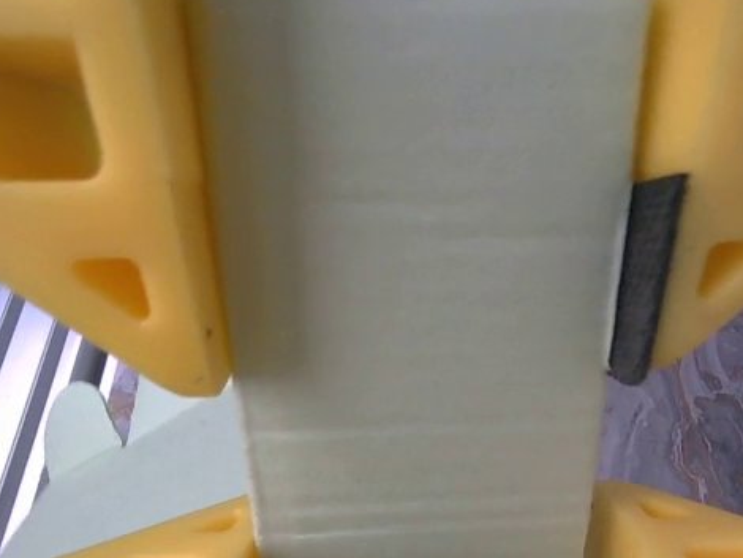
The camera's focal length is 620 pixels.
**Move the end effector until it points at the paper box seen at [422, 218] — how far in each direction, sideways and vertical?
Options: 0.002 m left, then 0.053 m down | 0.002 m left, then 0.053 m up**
0.002 m left, then 0.053 m up

